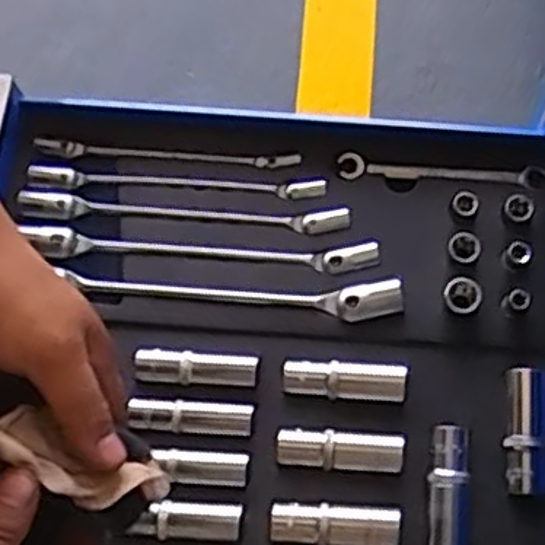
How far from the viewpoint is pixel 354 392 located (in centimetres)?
55.1

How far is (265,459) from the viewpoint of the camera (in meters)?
0.544

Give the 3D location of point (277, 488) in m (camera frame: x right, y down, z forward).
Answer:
(0.005, 0.131, 0.539)

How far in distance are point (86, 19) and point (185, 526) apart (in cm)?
108.1

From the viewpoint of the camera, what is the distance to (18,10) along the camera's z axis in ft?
4.727

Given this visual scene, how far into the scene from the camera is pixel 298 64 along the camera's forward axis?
132.9cm

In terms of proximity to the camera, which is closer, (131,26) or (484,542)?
(484,542)

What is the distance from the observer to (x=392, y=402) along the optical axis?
21.48 inches

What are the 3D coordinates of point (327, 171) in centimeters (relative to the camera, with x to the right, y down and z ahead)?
(3.9, -7.1, 60.3)

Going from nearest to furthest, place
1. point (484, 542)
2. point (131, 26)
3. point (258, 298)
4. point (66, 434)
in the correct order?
point (66, 434), point (484, 542), point (258, 298), point (131, 26)

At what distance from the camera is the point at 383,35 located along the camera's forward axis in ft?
4.369

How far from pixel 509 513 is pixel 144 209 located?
308mm

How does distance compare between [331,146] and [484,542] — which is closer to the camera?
[484,542]

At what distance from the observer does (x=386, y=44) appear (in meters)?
1.306

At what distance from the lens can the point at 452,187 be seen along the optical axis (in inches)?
23.05

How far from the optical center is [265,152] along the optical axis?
1.988 ft

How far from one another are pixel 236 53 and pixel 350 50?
178 millimetres

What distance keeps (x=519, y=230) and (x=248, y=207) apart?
184 millimetres

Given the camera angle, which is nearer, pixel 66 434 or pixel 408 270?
pixel 66 434

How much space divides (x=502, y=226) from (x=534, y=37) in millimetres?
750

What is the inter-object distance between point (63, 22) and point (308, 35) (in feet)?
1.327

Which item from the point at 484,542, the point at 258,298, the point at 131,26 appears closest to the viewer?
the point at 484,542

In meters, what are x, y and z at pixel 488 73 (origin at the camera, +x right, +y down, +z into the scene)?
(0.314, -0.289, 1.225)
